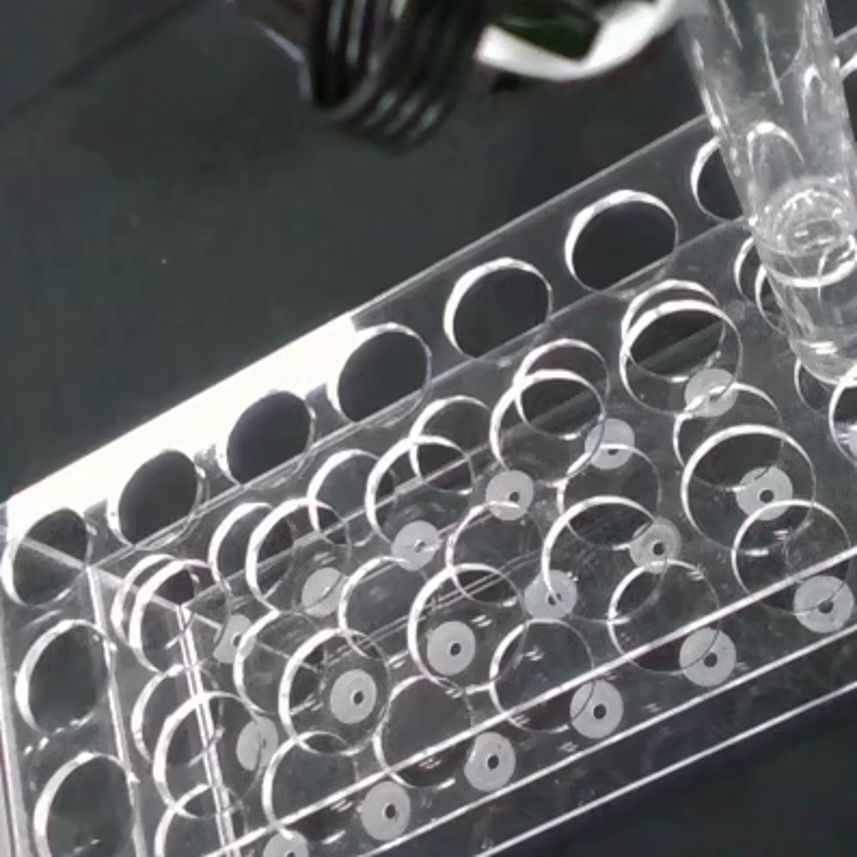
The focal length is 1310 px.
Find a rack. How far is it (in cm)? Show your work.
Position in the image: (454, 620)
Opposite edges: (486, 240), (758, 730)
Span in pixels = sqrt((758 - 486)**2 + (730 - 240)**2) = 560 px
Physical span ~ 10.2 cm
Depth = focal length * physical span / span in pixels = 1310 * 10.2 / 560 = 23.9 cm
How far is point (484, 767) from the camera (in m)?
0.254
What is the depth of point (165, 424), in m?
0.241
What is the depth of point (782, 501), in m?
0.238
